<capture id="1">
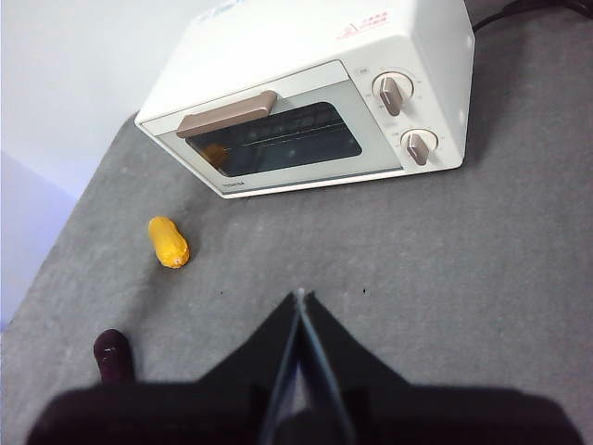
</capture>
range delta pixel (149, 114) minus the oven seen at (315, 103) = 0.09 metres
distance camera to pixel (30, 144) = 1.36 metres
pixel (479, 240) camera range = 0.43 metres
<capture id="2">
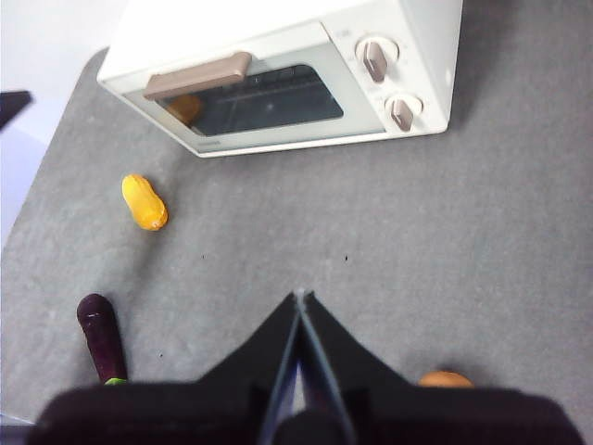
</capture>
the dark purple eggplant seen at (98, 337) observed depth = 0.56 metres
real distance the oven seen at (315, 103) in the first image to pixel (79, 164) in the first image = 1.24 metres
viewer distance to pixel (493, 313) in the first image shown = 0.38 metres
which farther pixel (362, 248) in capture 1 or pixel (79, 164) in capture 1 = Pixel (79, 164) in capture 1
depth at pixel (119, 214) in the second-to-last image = 0.85 metres
